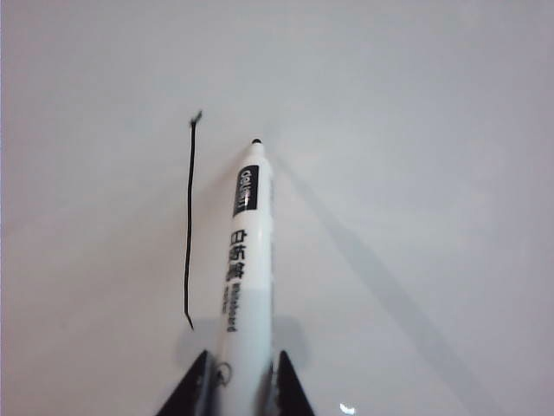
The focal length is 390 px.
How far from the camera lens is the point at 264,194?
0.150 m

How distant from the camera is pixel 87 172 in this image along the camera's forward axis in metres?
0.239

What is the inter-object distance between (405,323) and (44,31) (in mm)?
247

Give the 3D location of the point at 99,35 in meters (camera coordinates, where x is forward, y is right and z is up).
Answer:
(0.202, -0.094, 0.087)

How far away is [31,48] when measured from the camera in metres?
0.218

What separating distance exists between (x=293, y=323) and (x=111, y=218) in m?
0.131

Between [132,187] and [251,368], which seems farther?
[132,187]

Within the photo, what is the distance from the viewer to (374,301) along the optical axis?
20.9 cm

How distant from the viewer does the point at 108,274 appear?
270mm

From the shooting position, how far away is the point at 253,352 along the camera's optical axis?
100 mm

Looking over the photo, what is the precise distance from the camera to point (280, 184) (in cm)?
20.0

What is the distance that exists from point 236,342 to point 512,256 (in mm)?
137

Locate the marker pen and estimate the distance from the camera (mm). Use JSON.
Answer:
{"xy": [243, 261], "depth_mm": 123}

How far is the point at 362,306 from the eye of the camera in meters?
0.213

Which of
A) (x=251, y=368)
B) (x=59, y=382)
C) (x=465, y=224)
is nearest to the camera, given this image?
(x=251, y=368)

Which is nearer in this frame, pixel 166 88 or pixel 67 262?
pixel 166 88

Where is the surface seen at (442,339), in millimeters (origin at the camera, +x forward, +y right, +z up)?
(204, 83, -68)

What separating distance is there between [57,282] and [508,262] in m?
0.291
